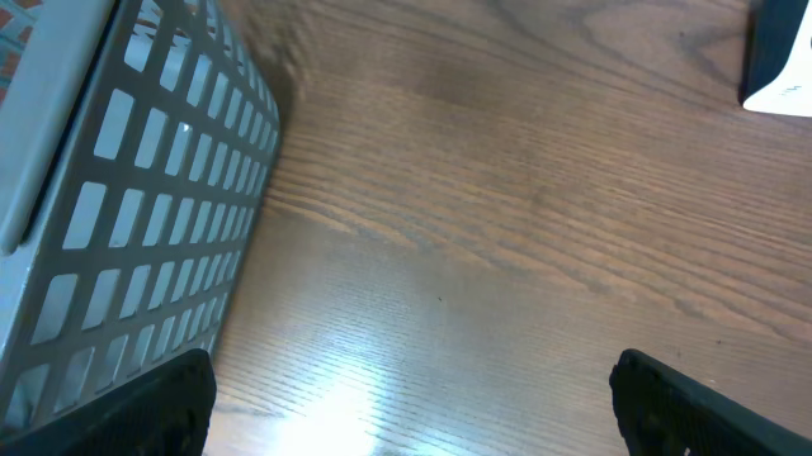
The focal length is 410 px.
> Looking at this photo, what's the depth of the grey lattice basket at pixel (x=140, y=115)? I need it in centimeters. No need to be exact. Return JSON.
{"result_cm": 17}
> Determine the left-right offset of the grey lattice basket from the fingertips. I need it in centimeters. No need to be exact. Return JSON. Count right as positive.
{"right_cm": -11}
